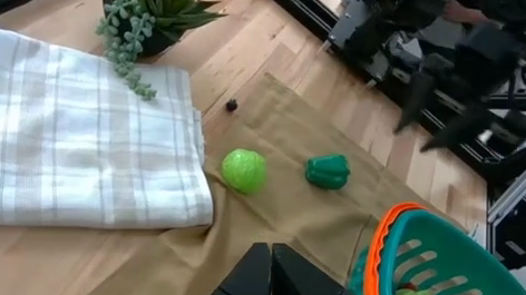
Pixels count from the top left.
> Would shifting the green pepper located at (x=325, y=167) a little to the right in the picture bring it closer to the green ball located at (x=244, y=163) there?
No.
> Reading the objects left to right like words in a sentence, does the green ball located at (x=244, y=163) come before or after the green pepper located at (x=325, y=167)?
Before.
